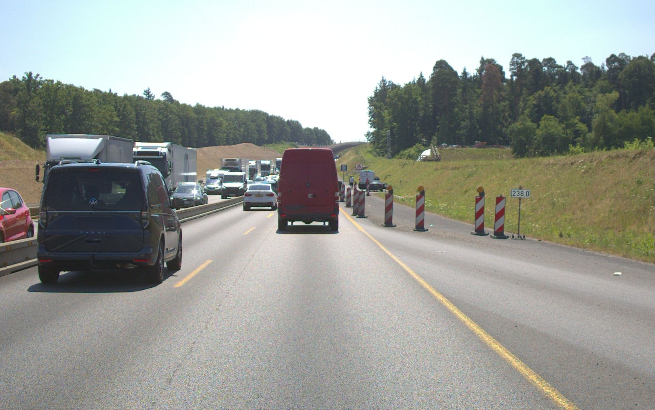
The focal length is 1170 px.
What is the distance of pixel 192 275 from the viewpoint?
62.9 feet

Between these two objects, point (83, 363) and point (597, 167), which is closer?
point (83, 363)

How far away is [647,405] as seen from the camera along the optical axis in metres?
8.07

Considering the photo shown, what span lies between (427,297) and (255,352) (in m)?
5.41

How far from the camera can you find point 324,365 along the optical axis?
9.82 metres

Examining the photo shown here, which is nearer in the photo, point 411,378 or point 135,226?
point 411,378

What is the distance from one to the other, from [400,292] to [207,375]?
7472 millimetres

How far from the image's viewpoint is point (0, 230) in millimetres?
22337

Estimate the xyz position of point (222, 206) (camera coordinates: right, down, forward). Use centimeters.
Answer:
(-519, 28, 5882)

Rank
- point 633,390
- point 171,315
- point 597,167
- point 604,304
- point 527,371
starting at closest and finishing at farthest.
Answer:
point 633,390
point 527,371
point 171,315
point 604,304
point 597,167

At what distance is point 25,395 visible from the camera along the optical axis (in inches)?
330

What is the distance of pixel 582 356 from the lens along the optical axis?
10463 mm

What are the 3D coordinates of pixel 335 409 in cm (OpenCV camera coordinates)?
(7, 139, 786)

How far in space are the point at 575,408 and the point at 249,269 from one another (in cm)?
1242

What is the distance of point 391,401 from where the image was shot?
8144 mm

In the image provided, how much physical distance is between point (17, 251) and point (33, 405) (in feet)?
39.0

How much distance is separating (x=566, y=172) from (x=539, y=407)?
52.9m

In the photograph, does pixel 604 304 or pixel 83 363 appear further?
pixel 604 304

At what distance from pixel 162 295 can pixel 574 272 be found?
8.12 m

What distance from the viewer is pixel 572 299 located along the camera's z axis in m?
15.6

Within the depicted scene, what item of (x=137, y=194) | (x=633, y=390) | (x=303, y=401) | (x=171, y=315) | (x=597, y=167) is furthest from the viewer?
(x=597, y=167)

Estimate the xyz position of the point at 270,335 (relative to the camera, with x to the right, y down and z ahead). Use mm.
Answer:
(-553, 1340, 11767)

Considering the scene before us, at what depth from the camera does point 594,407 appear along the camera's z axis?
318 inches
